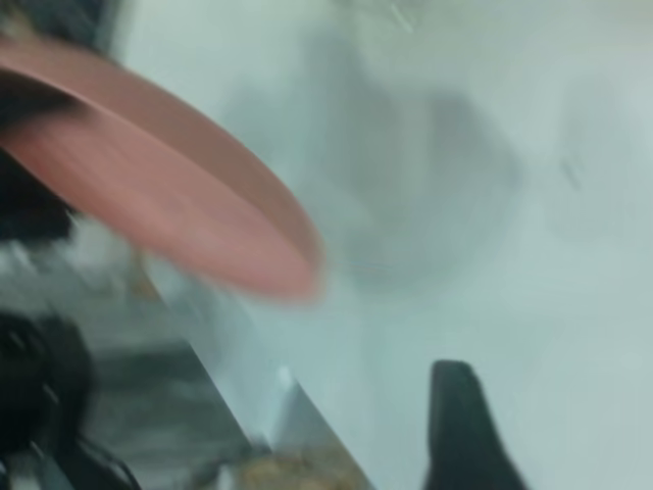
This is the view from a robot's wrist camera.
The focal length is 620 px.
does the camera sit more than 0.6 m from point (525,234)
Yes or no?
No
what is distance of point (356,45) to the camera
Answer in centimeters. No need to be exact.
43 cm
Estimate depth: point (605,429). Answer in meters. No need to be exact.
0.28 m
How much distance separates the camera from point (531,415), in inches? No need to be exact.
12 in
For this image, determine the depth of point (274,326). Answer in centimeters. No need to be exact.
51 cm
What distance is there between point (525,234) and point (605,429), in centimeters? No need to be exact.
10 cm
